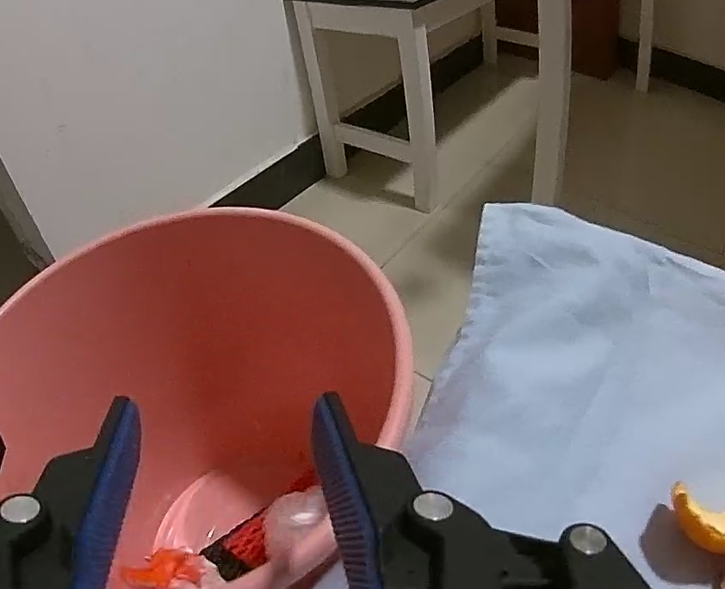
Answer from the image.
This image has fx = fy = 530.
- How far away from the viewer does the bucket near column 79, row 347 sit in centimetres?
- 27.5 cm
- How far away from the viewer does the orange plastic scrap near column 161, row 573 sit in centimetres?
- 29.1 cm
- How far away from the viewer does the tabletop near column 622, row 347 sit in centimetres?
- 22.9 cm
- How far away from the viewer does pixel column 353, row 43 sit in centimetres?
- 117.0 cm
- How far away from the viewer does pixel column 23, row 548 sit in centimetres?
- 6.2 cm
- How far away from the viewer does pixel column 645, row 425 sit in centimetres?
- 20.3 cm
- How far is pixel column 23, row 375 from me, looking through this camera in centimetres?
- 24.3 cm
